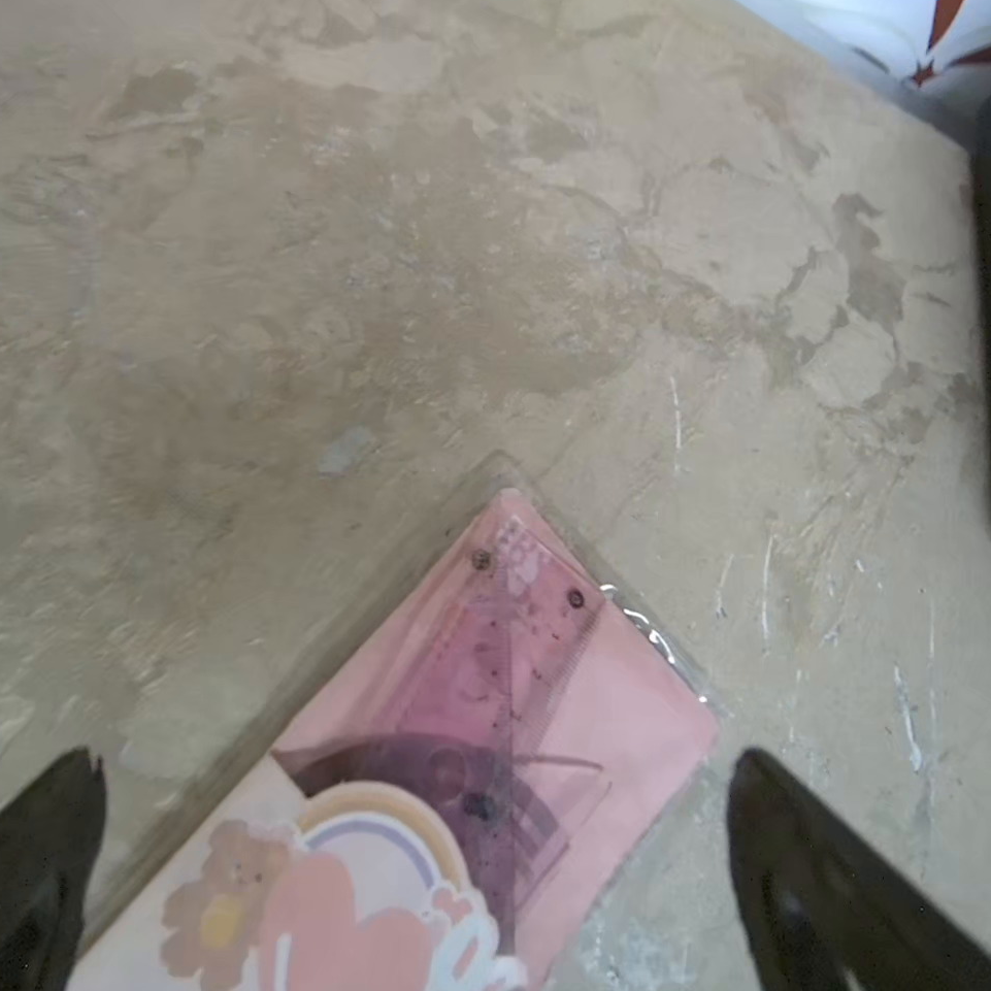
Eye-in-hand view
Check the distance from my fingertips to the rainbow pouch @ (599,760). 9.1 centimeters
